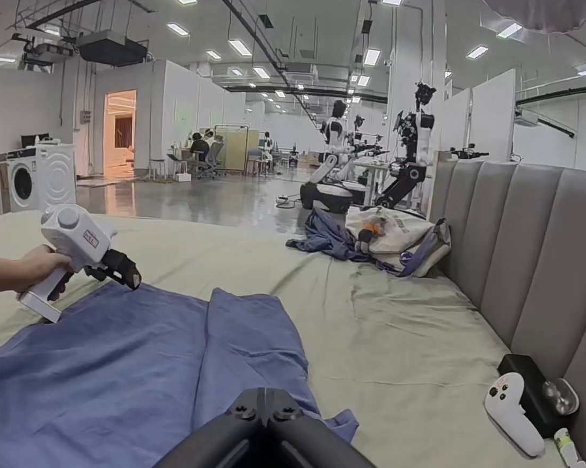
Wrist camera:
What is the distance between the camera and the spot at <401, 78>? A rough figure will do. Tell me briefly. Approximately 215 inches.
distance camera the spot at <199, 355>
A rough figure will do. Tell me briefly. The spot at <199, 355> sits about 16 inches away.
What is the distance between the camera and the spot at <390, 45>? A rough figure will do. Tell me briefly. Maybe 231 inches.
Camera-to-spot at <117, 78> range? A rough figure will do. Tell me briefly. It's 242 inches away.
Which is closer to where the photo was taken from, the spot at <243, 365> or the spot at <194, 276>? Tell me briefly. It looks like the spot at <243, 365> is nearer.
Is the spot at <379, 332> more distant from the camera than 40 inches? Answer yes or no. no
